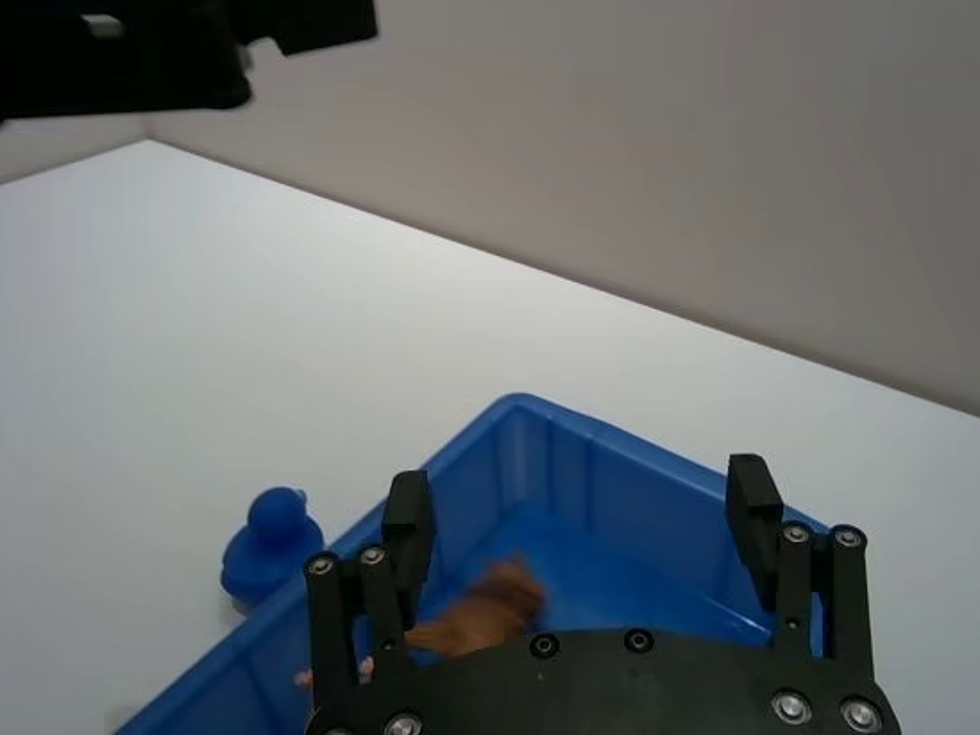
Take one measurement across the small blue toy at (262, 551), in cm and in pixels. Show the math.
Physical span ~ 5.3 cm
Opposite edges: (227, 592), (305, 503)
Span in pixels = sqrt((305 - 227)**2 + (592 - 503)**2) = 118 px
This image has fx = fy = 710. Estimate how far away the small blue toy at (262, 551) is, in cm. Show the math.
Depth = focal length * physical span / span in pixels = 710 * 5.3 / 118 = 31.9 cm
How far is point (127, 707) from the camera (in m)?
0.303
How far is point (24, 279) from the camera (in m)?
0.576
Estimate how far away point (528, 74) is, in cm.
51.6
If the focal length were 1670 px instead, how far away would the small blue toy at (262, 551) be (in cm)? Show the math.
Depth = focal length * physical span / span in pixels = 1670 * 5.3 / 118 = 75.0 cm
